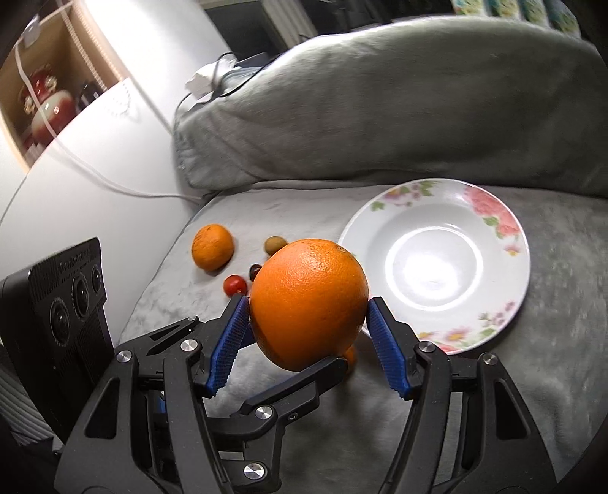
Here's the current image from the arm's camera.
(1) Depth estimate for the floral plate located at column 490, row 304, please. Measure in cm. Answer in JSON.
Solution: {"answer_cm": 13.3}
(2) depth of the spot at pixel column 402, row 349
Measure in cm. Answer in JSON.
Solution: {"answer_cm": 7.4}
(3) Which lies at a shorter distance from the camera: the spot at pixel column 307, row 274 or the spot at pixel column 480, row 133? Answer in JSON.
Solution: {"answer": "spot at pixel column 307, row 274"}
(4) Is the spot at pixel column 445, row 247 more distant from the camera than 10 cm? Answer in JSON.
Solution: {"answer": true}
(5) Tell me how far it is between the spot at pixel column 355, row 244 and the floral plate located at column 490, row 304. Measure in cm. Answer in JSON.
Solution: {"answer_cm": 14.0}
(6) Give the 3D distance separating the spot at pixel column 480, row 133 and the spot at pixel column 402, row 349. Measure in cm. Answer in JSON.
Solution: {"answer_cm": 23.6}
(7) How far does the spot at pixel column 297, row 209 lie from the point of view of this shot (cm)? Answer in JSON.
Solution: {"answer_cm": 34.8}
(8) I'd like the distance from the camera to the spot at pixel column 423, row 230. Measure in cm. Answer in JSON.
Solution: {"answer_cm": 21.7}
